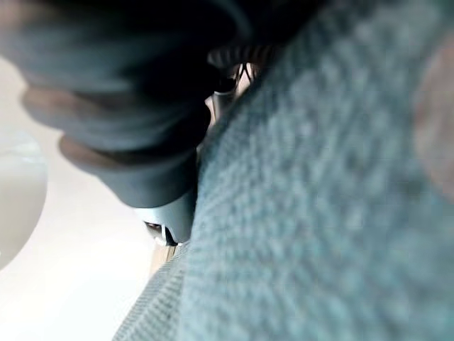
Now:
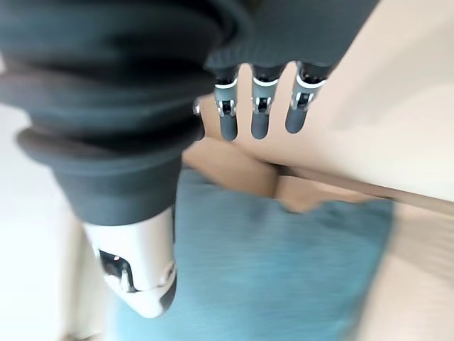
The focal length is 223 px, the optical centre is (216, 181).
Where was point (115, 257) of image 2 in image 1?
on the gripper
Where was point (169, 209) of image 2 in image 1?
on the gripper
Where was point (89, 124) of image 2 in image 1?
on the gripper
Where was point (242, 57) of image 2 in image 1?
on the gripper
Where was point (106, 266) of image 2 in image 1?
on the gripper
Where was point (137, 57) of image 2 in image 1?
on the gripper
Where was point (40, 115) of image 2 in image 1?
on the gripper
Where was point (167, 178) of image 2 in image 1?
on the gripper
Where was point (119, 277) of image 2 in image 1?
on the gripper
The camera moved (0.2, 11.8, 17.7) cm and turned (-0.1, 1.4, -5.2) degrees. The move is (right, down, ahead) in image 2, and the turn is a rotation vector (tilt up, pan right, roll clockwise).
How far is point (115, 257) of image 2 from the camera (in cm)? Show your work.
Match in image 1: it moves with the camera, so can't triangulate
Depth ≈ 7.0 cm
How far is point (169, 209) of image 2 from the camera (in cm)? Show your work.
Match in image 1: it moves with the camera, so can't triangulate
Depth ≈ 6.8 cm
